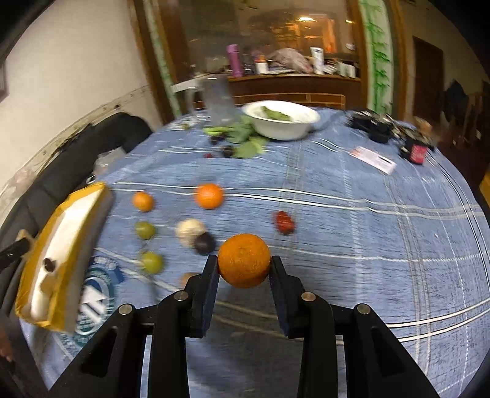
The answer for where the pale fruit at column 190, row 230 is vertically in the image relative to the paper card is down.
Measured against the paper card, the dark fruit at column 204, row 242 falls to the left in the image.
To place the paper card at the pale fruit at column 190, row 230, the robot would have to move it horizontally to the left in the image.
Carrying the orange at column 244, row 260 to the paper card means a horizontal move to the right in the frame.
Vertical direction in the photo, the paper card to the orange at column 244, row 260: down.
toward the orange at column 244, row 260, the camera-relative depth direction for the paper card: closer
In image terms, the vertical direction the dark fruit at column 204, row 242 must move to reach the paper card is up.
